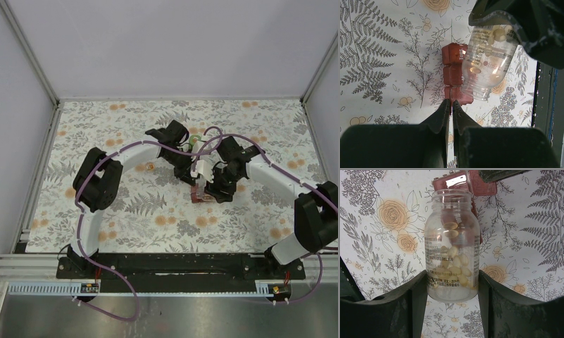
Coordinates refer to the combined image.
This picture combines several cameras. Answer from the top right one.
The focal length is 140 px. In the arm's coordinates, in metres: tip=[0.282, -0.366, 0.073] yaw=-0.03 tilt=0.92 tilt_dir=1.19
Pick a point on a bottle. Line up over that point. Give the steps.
Bottle: at (490, 59)
Going straight down, the gripper lands at: (435, 97)
Error right in the image ≈ 0.030 m
Error up in the image ≈ 0.046 m
Image right, in the arm's axes = (cos(yaw), sin(yaw)) = (cos(-0.03), sin(-0.03)) = (1.000, -0.030)
Image up, in the arm's axes = (-sin(yaw), cos(yaw)) = (0.030, 1.000)
Move = error right × image right + error up × image up = 0.030 × (1.000, -0.030) + 0.046 × (0.030, 1.000) = (0.031, 0.045) m
Target = tip + move = (0.282, -0.366) + (0.031, 0.045) = (0.313, -0.321) m
Distance to move = √(0.031² + 0.045²) = 0.055 m
Already lined up (within 0.02 m)? 0.055 ≥ 0.02, so no
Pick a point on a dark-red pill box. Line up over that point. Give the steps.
Dark-red pill box: at (452, 68)
Going straight down, the gripper lands at: (435, 97)
Error right in the image ≈ 0.014 m
Error up in the image ≈ 0.040 m
Image right, in the arm's axes = (cos(yaw), sin(yaw)) = (cos(-0.03), sin(-0.03)) = (1.000, -0.030)
Image up, in the arm's axes = (-sin(yaw), cos(yaw)) = (0.030, 1.000)
Move = error right × image right + error up × image up = 0.014 × (1.000, -0.030) + 0.040 × (0.030, 1.000) = (0.015, 0.040) m
Target = tip + move = (0.282, -0.366) + (0.015, 0.040) = (0.297, -0.326) m
Distance to move = √(0.015² + 0.040²) = 0.043 m
Already lined up (within 0.02 m)? 0.043 ≥ 0.02, so no
